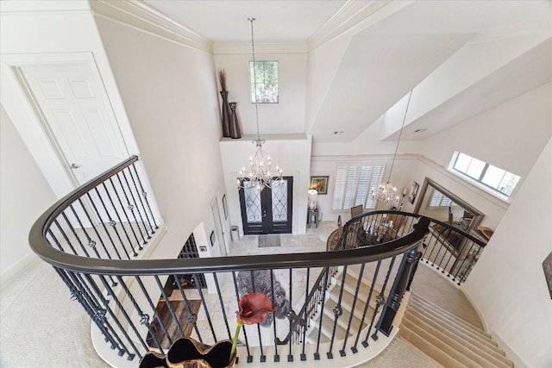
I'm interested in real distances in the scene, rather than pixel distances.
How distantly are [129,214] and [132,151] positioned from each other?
0.92m

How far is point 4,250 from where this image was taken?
2.30 metres

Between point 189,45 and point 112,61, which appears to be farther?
point 189,45

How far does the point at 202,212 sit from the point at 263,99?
3.29m

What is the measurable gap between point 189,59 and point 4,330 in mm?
3900

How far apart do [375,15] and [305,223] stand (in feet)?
17.9

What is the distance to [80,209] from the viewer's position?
283 centimetres

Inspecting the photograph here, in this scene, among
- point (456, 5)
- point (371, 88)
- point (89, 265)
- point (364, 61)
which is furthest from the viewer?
point (371, 88)

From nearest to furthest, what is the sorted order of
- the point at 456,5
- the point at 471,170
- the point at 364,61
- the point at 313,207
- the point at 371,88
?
the point at 456,5
the point at 364,61
the point at 371,88
the point at 471,170
the point at 313,207

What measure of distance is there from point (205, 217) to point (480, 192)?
5764 millimetres

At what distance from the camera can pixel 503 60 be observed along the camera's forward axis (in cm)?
278

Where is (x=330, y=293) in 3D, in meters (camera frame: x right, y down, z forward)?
(0.81, 1.62, 3.26)

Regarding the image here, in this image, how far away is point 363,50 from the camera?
2.64m

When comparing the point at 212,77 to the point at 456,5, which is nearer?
the point at 456,5

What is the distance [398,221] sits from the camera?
21.9ft

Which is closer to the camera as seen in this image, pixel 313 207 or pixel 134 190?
pixel 134 190

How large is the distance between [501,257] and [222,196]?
5.35 meters

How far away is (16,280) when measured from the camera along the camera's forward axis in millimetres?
2271

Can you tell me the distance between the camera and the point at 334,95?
3646 millimetres

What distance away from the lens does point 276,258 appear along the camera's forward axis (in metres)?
0.99

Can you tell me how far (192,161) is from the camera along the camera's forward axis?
381cm

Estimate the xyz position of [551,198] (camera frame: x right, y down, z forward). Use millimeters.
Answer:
(2582, 137, 2059)

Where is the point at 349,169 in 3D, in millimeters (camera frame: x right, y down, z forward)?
(2322, -462, 6918)
